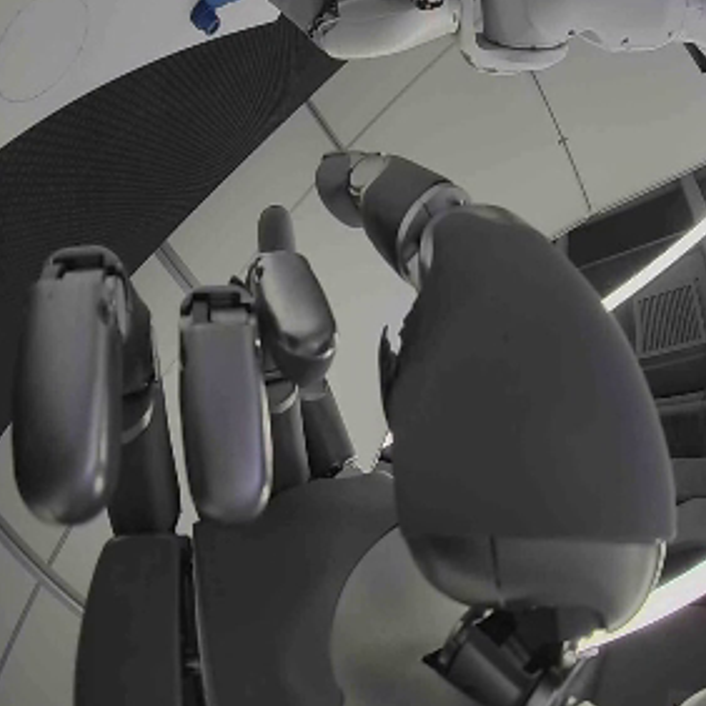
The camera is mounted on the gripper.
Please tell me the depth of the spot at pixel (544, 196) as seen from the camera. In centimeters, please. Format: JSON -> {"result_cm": 128.6}
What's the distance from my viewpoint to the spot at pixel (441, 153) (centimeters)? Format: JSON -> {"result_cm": 128.5}
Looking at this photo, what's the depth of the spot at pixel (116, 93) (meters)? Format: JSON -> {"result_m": 0.206}
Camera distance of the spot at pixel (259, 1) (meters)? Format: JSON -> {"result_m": 0.263}
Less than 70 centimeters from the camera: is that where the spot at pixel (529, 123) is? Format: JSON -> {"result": false}
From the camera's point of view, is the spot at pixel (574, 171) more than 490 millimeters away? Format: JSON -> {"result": true}
